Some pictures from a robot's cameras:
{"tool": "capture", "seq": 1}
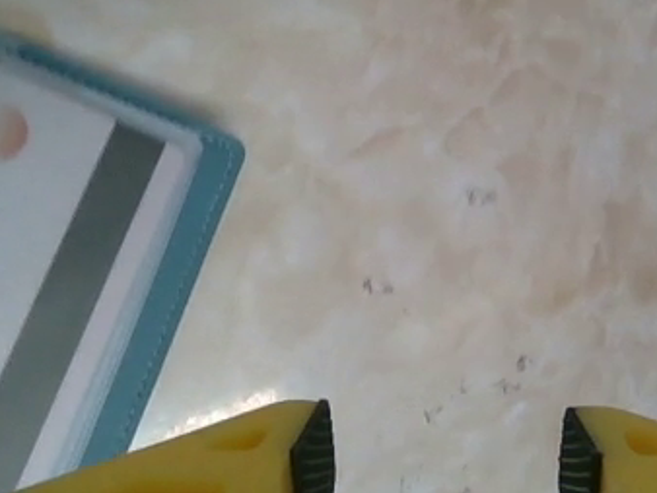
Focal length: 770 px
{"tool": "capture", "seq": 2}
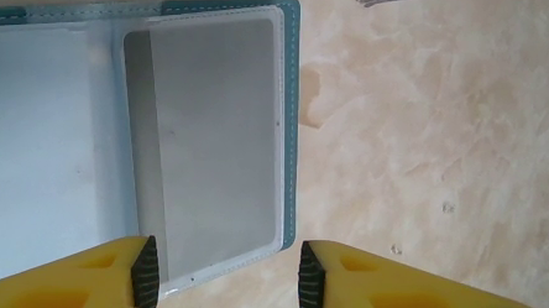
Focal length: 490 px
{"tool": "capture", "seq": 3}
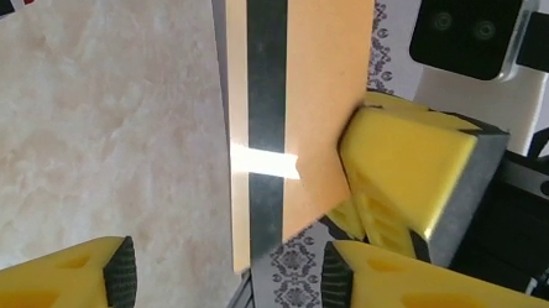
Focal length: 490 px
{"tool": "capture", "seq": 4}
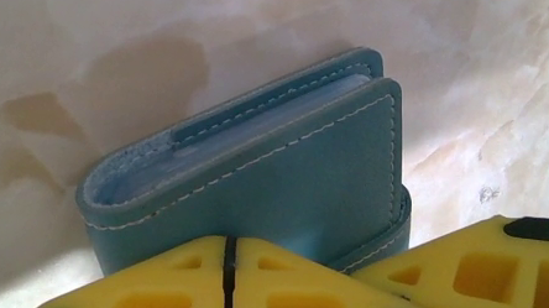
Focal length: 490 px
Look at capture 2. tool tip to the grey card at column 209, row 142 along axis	2.7 inches.
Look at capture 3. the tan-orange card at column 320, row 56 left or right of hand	Right.
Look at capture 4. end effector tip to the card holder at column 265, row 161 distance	0.8 inches.
